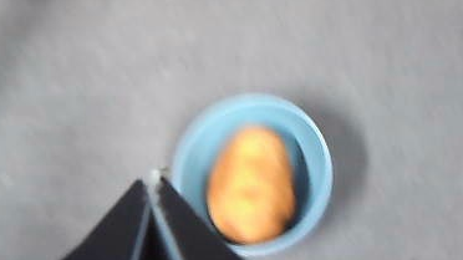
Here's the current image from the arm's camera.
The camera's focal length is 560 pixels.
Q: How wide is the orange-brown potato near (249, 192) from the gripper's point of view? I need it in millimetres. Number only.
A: 63
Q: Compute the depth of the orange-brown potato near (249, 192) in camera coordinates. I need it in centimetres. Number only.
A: 40.7
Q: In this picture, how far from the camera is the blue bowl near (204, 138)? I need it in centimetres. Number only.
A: 46.5
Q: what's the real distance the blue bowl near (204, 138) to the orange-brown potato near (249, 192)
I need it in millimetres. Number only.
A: 72
